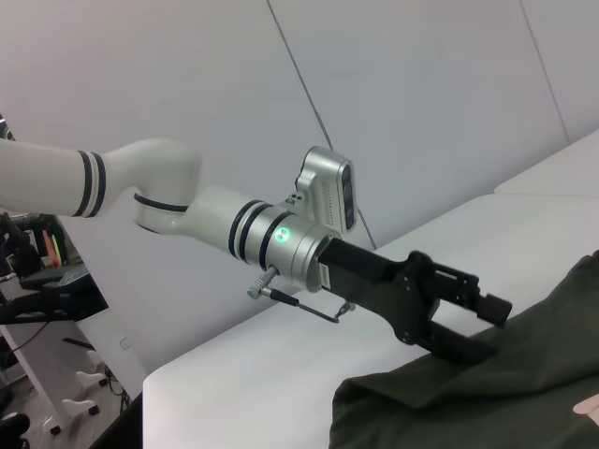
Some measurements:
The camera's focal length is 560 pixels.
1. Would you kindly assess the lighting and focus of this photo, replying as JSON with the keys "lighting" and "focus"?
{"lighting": "bright and fairly even", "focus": "slightly soft, but the main objects are clear"}
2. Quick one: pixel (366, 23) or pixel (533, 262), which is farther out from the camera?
Pixel (366, 23)
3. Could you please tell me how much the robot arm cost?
I'm afraid the photo doesn't show the robot arm's price, so I can't tell.
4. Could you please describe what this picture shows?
A white robot arm with a black gripper reaches over a white table towards a dark green piece of fabric, with a pale wall behind it.
